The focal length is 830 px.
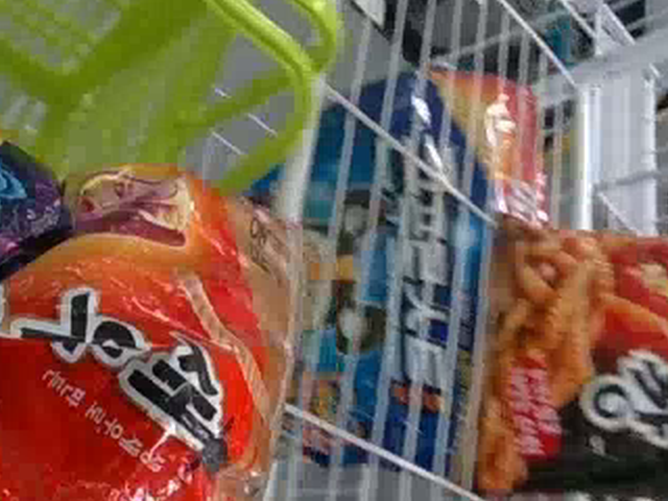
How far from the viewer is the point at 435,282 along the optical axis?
20.05 inches

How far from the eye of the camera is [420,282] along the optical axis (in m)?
0.508

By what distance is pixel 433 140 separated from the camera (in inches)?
21.25

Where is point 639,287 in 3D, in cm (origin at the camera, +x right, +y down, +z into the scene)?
(14.6, 1.9, 41.3)

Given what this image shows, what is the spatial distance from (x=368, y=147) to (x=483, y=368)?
7.17 inches

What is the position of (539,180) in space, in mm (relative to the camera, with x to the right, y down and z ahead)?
(134, -45, 566)

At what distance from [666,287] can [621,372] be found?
0.047 metres

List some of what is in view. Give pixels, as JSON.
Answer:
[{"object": "orange-red bag", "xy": [124, 393]}]

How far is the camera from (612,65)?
24.30 inches

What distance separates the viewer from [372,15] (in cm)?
219.3

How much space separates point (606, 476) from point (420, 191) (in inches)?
8.42

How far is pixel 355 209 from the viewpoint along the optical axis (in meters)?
0.540

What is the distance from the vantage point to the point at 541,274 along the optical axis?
0.440 meters

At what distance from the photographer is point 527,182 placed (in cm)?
55.8
